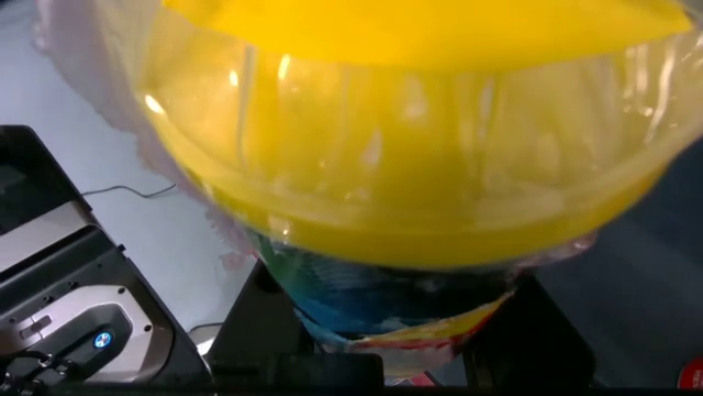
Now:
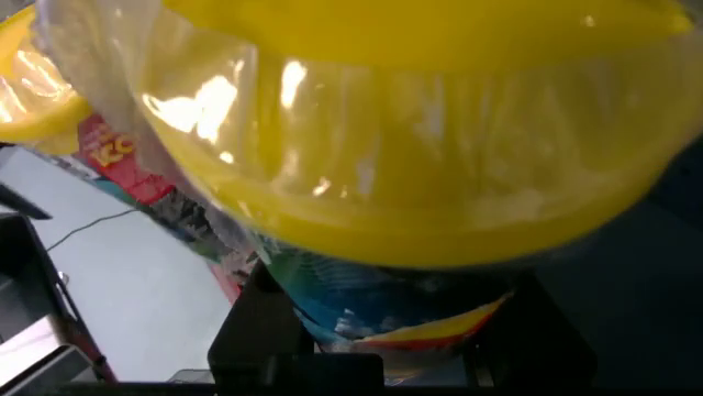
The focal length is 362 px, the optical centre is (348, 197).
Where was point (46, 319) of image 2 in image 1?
[71, 205]
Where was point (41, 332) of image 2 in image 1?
[67, 215]
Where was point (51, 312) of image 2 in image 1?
[74, 201]
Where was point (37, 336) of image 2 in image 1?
[64, 217]
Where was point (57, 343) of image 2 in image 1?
[85, 224]
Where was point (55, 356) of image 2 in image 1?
[84, 235]
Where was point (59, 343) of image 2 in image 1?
[87, 224]
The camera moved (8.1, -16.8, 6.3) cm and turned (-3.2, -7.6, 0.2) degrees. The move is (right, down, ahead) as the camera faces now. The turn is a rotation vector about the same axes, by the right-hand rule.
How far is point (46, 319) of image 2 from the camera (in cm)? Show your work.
Match in image 1: (71, 205)
Lens distortion: small
Without the rotation = (71, 205) rotated by (3.2, 7.6, -0.2) degrees = (140, 186)
Disparity in y = 186 - 319 = -133 px
Pixels from centre = 186 - 197 = -11 px
Depth = (focal length * move down - pixels from centre * move ahead) / disparity = (362 * (-16.8) - (-11) * 6.3) / (-133) = (-6081.6 - (-69.3)) / (-133) = -6012.3 / (-133) = 45.2 cm
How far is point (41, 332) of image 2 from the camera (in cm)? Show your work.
Match in image 1: (67, 215)
Lens distortion: small
Without the rotation = (67, 215) rotated by (3.2, 7.6, -0.2) degrees = (137, 195)
Disparity in y = 195 - 332 = -137 px
Pixels from centre = 195 - 197 = -2 px
Depth = (focal length * move down - pixels from centre * move ahead) / disparity = (362 * (-16.8) - (-2) * 6.3) / (-137) = (-6081.6 - (-12.6)) / (-137) = -6069 / (-137) = 44.3 cm
